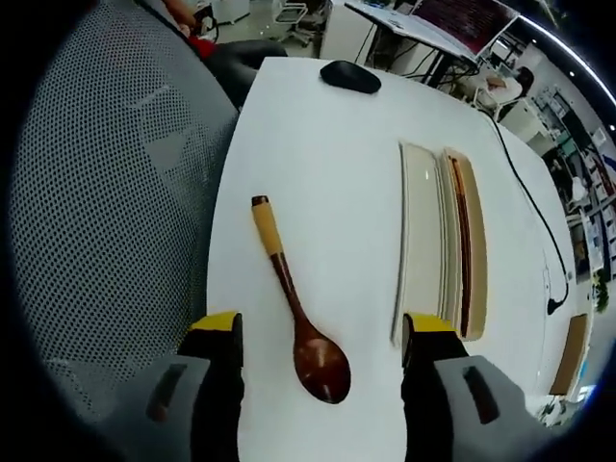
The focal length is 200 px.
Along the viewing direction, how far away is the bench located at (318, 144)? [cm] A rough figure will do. Somewhere near 21cm.
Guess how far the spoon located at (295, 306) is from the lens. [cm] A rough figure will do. 15cm, roughly.
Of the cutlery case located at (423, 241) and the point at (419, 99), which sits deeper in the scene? My answer is the point at (419, 99).
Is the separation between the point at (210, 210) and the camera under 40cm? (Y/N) Y
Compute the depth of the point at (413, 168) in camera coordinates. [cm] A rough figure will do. About 22cm from the camera.
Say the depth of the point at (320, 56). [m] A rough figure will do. Around 1.49m.
